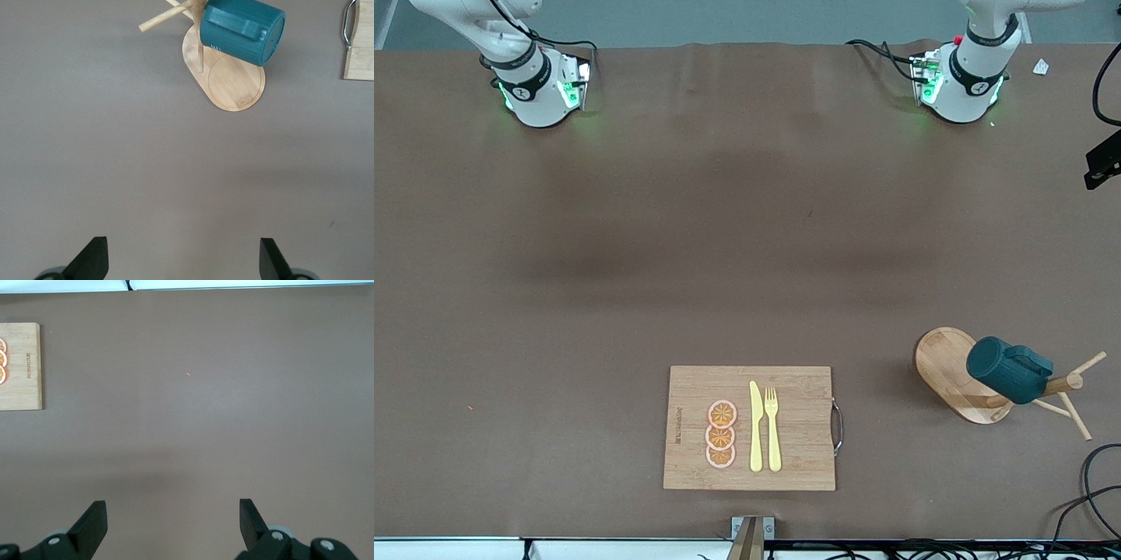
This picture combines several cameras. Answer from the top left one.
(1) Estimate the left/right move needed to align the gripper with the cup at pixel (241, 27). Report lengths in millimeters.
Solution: right by 63 millimeters
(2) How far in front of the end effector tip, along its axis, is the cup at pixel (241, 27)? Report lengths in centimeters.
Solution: approximately 18.1 centimeters
